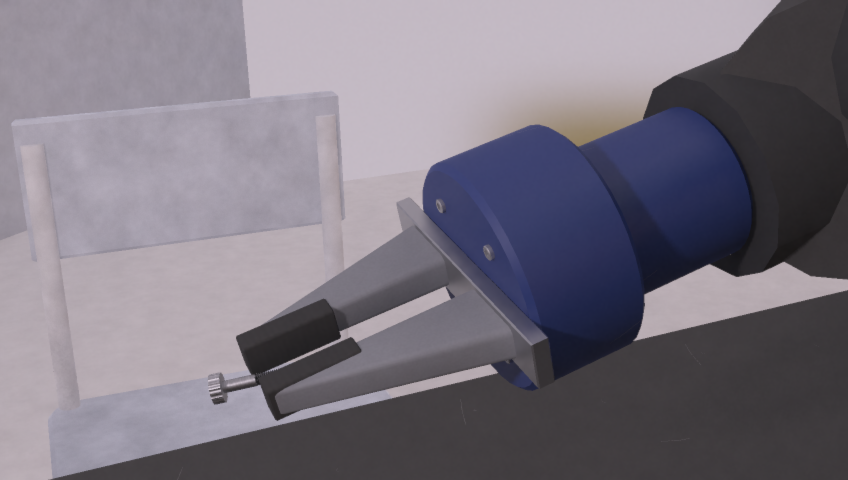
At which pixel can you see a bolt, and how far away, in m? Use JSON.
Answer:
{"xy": [226, 386], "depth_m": 0.327}

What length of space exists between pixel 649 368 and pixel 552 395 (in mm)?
81

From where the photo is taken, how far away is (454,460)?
2.016ft

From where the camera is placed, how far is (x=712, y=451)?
2.015 feet

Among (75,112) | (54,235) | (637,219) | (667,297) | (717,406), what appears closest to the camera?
(637,219)

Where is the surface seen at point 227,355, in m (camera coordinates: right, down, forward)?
(-0.511, 0.300, 2.745)

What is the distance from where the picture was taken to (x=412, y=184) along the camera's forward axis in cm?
442.1

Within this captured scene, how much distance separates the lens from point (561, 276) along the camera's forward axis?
0.316m

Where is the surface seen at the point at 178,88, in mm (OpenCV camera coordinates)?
(-1093, -675, 4699)

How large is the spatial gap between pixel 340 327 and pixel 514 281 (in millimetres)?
65

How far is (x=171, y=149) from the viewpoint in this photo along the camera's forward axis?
4.533 ft

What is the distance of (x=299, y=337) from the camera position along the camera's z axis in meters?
0.340

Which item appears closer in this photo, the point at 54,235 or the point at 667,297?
the point at 54,235

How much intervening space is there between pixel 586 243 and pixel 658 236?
0.035 m

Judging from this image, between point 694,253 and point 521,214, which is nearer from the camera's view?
point 521,214

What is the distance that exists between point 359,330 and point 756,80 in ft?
8.401

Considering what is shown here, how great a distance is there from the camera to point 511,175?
1.067ft

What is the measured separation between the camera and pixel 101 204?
1368 mm
